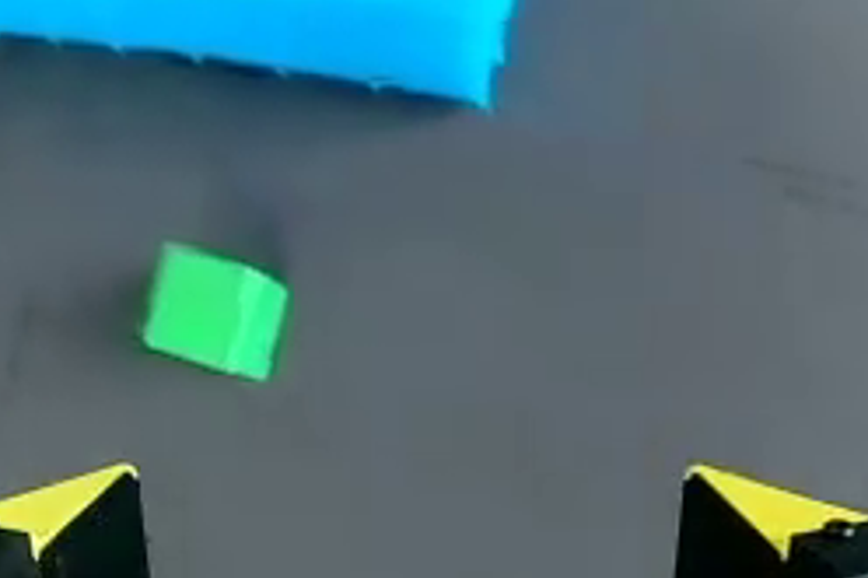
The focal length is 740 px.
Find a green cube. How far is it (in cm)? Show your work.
Location: (215, 310)
Opposite edges: (152, 292), (278, 334)
Apparent span = sqrt((278 - 152)^2 + (334 - 292)^2) = 133 px
Physical span ≈ 4.1 cm
Depth = focal length * physical span / apparent span = 740 * 4.1 / 133 = 22.8 cm
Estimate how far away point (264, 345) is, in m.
0.222
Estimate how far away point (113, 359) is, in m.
0.237
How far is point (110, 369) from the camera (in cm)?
23.6
